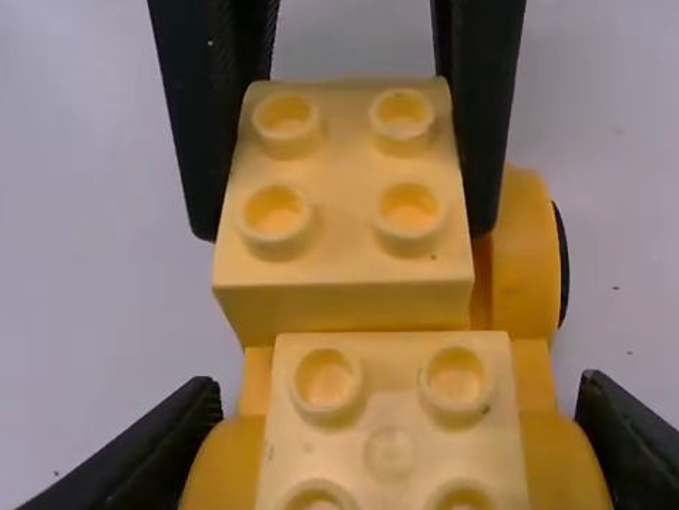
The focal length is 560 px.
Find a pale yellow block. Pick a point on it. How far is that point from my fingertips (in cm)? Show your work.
Where the fingertips would meet: at (395, 406), depth ≈ 9.5 cm
Pale yellow block: at (395, 426), depth ≈ 6.8 cm
Forward = object depth - fingertip depth = 6.8 - 9.5 = -2.7 cm
Right of the fingertips ≈ 0.0 cm
Down from the fingertips ≈ -0.7 cm
Distance = √(forward² + right² + down²) = √((-2.7)² + 0.0² + (-0.7)²) = 2.8 cm
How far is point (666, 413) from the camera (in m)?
0.106
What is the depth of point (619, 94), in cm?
15.8
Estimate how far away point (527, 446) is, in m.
0.074
